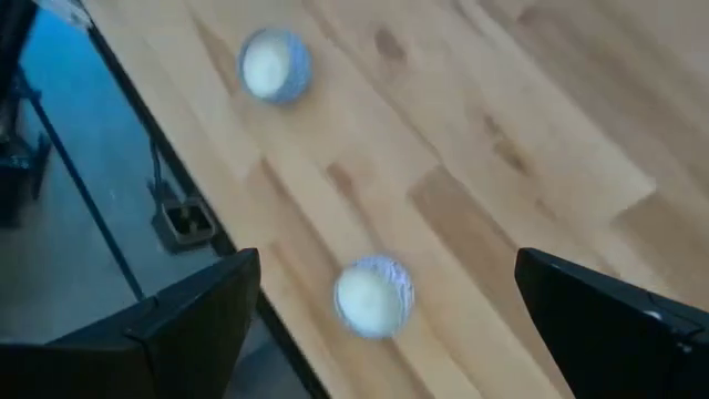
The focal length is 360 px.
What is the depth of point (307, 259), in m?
0.343
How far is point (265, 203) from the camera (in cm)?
36.0
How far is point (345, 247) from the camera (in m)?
0.324
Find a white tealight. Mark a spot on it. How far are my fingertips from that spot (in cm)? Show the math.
Where the fingertips would meet: at (396, 262), depth: about 10.9 cm
White tealight: at (267, 59), depth: about 30.7 cm
Forward = object depth - fingertip depth = 30.7 - 10.9 = 19.8 cm
Right of the fingertips: about -9.1 cm
Down from the fingertips: about -14.0 cm
Straight-line distance = sqrt(forward^2 + right^2 + down^2) = sqrt(19.8^2 + (-9.1)^2 + (-14.0)^2) = 25.9 cm
